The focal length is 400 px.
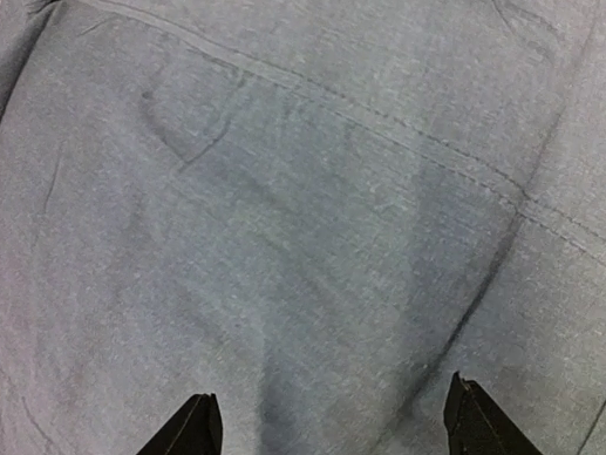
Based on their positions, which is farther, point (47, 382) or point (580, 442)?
point (47, 382)

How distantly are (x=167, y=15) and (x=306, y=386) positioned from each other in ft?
0.56

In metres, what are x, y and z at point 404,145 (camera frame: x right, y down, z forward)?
(0.033, -0.027, 0.127)

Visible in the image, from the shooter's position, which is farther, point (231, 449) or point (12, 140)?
point (12, 140)

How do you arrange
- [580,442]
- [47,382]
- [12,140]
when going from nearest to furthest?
[580,442] < [47,382] < [12,140]

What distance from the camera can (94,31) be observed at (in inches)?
7.02

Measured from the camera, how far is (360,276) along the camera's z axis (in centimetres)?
12.6

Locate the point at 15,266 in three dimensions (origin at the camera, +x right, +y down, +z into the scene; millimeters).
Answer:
(-156, 23, 181)

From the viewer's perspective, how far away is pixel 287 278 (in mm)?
133

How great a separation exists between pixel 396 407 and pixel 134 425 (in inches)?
4.19

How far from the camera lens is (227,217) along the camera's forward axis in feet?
0.47

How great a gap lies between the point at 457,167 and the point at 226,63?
9.9 cm

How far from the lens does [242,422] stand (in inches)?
5.12

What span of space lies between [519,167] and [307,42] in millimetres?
90

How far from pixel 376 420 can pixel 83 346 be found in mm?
128

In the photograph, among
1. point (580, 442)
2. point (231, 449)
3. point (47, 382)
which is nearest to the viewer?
point (580, 442)

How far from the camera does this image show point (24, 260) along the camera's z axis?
0.18m

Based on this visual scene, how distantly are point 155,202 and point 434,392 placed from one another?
4.83 inches

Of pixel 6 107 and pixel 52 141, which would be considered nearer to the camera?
pixel 52 141

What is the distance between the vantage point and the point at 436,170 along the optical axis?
0.404ft

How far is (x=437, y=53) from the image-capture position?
127 mm

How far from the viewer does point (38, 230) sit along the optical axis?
17.6 centimetres

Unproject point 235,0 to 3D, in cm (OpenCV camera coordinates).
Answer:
(-3.1, -9.9, 15.6)
